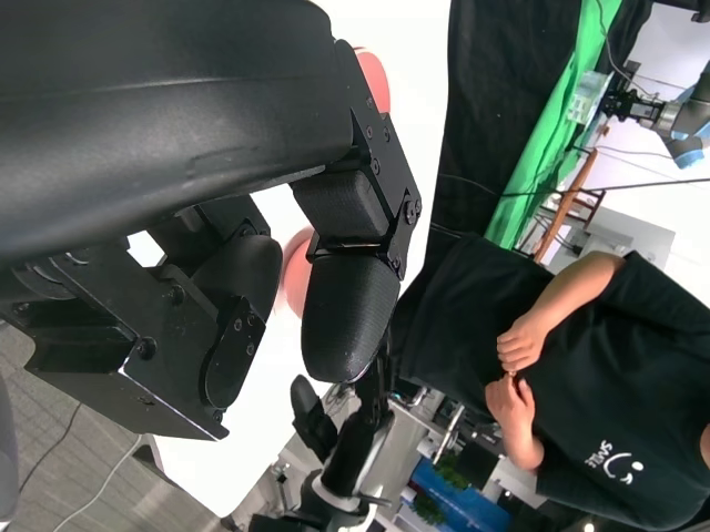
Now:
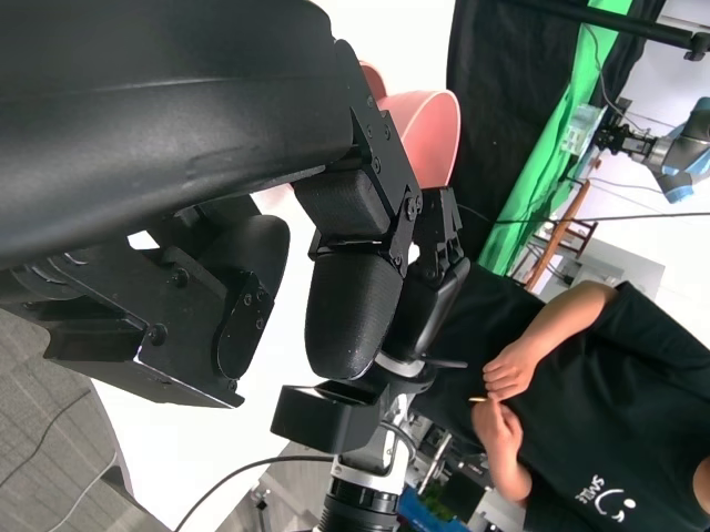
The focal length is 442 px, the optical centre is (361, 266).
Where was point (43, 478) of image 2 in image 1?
[74, 458]
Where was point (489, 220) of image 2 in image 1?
[496, 193]
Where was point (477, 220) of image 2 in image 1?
[483, 193]
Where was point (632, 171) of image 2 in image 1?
[641, 137]
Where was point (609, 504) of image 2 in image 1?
[618, 468]
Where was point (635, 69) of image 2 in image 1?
[642, 31]
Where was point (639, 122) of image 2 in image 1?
[648, 86]
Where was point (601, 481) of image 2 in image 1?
[609, 446]
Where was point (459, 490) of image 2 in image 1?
[473, 459]
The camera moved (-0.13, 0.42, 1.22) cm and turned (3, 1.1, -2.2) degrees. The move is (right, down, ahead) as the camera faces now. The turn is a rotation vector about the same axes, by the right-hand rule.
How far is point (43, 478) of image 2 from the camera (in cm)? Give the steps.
In image 1: (74, 458)
Lens distortion: small
Corrected for the turn = (74, 458) rotated by (-3, -1.1, 2.2) degrees = (47, 477)
Shift in x = 47 − 43 = 4 px, too small to triangulate
Depth ≈ 109.6 cm
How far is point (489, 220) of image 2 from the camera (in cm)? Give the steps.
In image 1: (496, 193)
Lens distortion: small
Corrected for the turn = (496, 193) rotated by (-3, -1.1, 2.2) degrees = (488, 222)
Shift in y = 222 − 220 = 2 px, too small to triangulate
Depth ≈ 106.2 cm
